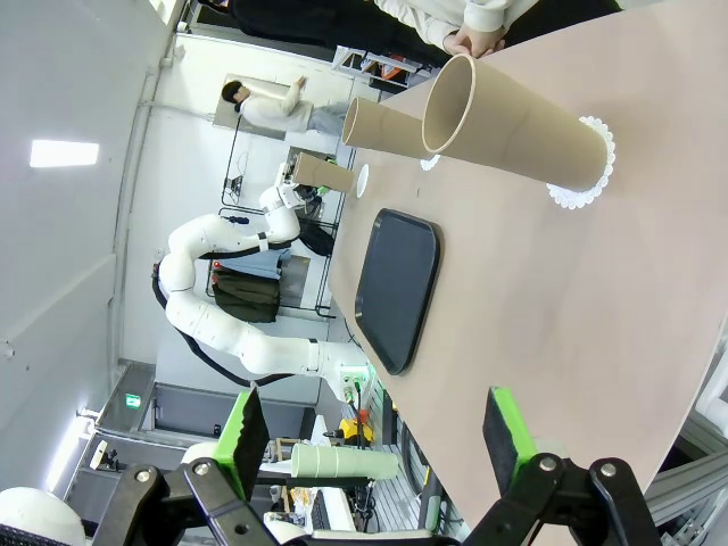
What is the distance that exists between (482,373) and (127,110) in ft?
13.519

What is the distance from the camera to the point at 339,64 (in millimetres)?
3583

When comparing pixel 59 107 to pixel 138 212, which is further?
pixel 138 212

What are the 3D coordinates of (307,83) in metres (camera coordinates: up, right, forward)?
(2.190, -0.625, 4.127)

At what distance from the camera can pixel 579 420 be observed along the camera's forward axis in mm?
315

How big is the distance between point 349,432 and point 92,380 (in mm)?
3816

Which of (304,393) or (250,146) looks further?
(304,393)

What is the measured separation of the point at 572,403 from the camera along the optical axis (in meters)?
0.328

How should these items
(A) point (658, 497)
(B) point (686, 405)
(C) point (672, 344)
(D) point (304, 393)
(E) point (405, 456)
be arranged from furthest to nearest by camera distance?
1. (D) point (304, 393)
2. (E) point (405, 456)
3. (A) point (658, 497)
4. (C) point (672, 344)
5. (B) point (686, 405)

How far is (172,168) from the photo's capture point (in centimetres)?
404.4

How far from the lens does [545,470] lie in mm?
93

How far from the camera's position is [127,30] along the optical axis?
2573mm

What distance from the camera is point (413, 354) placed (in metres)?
0.654

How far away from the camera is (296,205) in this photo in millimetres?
1241

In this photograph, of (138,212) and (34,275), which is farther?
(138,212)

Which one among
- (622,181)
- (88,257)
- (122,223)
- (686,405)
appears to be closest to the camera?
(686,405)

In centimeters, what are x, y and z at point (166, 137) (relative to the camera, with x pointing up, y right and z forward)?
(159.6, -215.8, 394.2)

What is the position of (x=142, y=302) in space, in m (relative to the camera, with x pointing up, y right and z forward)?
(-0.212, -2.572, 4.304)

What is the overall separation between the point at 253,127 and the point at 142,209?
1522mm

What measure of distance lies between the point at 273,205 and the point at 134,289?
3.819m

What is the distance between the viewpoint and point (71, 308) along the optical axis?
2.790m

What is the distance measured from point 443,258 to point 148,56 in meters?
4.194

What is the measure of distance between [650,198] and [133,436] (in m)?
4.290
